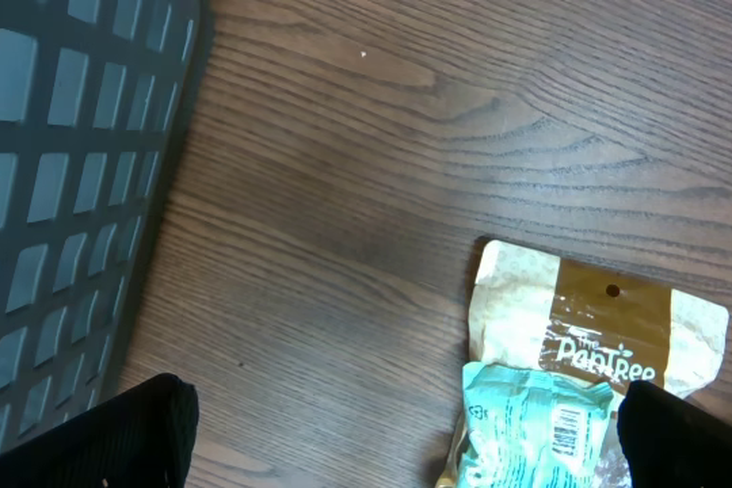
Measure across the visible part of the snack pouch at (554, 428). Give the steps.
Actual span ~ 7.4 cm
Opposite edges: (467, 424), (605, 431)
Apparent span = sqrt((605 - 467)**2 + (431 - 424)**2) = 138 px
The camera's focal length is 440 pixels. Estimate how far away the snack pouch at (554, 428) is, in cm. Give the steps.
Depth = focal length * actual span / apparent span = 440 * 7.4 / 138 = 23.6 cm
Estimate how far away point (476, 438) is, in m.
0.257
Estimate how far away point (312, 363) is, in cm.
29.2
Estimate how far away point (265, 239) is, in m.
0.279
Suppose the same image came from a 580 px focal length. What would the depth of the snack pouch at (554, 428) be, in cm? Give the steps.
Depth = focal length * actual span / apparent span = 580 * 7.4 / 138 = 31.1 cm
